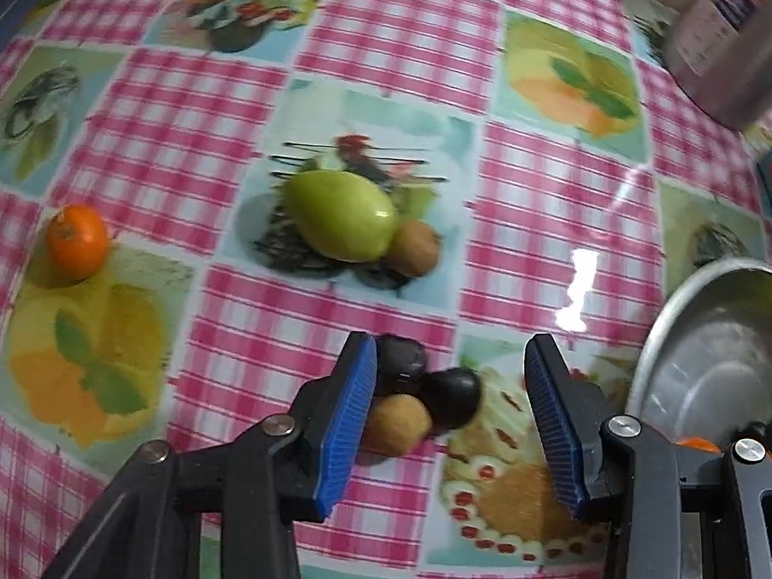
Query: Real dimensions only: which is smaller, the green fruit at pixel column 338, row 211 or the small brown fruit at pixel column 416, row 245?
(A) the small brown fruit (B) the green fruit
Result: A
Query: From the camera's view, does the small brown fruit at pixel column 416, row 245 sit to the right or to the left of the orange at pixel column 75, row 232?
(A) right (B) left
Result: A
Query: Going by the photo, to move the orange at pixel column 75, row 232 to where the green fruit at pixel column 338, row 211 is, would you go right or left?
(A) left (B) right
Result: B
